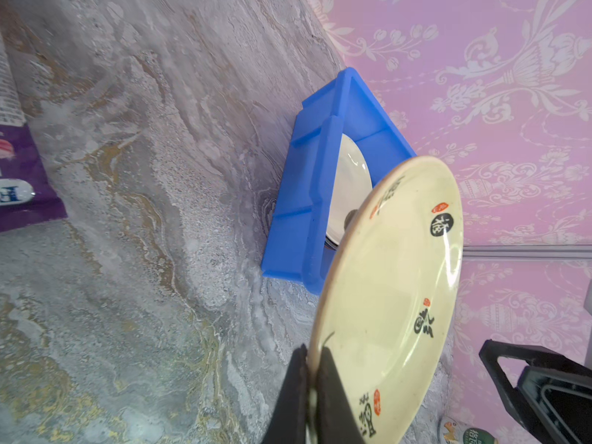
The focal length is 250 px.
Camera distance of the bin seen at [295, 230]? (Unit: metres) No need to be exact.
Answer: 0.25 m
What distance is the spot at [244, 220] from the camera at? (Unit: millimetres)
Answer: 282 mm
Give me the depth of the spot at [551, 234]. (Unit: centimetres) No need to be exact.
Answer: 67 cm
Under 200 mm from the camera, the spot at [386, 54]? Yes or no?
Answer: no
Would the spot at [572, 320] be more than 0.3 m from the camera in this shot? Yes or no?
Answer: yes
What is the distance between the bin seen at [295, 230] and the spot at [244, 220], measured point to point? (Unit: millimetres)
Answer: 65 mm
